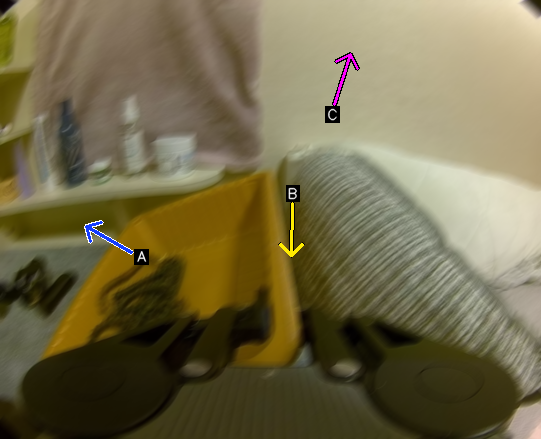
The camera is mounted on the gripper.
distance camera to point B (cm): 30.3
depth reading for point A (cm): 41.0
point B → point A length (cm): 40.9
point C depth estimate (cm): 40.0
